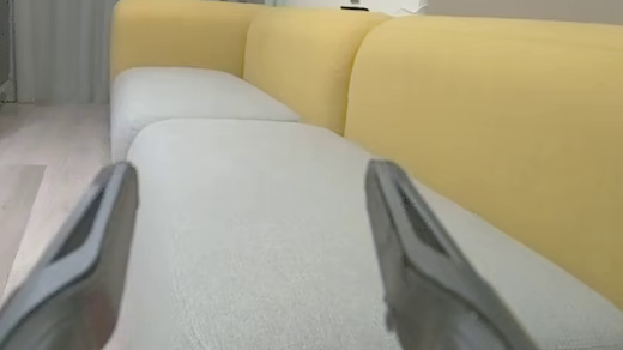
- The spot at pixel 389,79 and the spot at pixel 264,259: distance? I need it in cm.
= 83
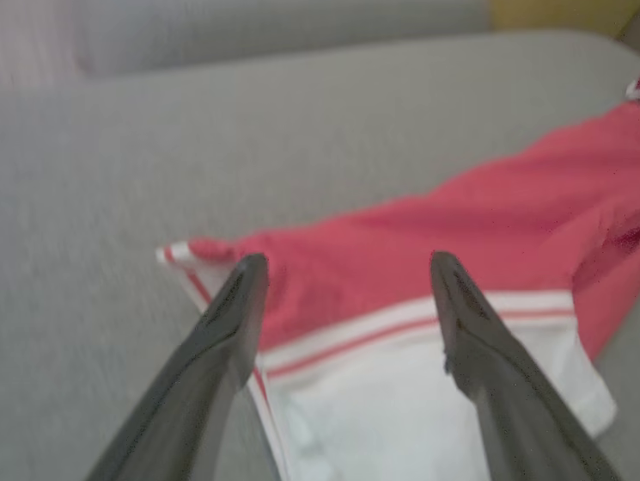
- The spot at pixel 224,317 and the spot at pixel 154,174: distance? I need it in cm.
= 19
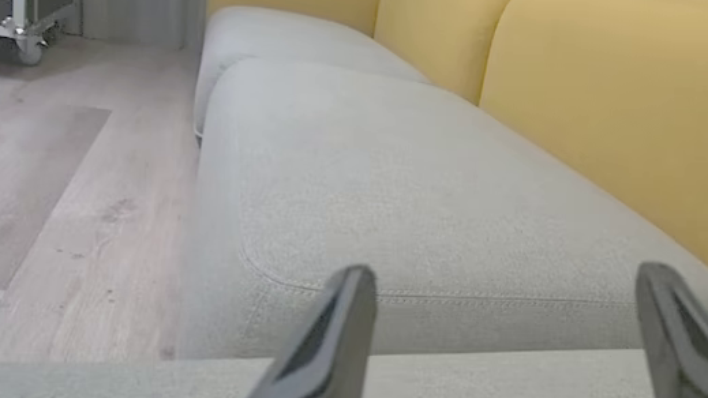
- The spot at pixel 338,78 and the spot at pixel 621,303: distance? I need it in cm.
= 87
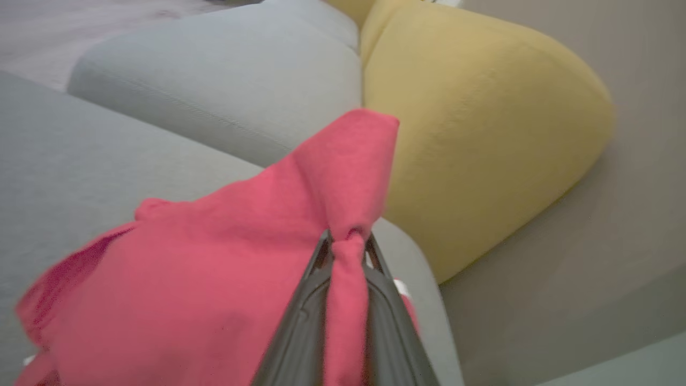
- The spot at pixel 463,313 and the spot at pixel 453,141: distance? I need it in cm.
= 39
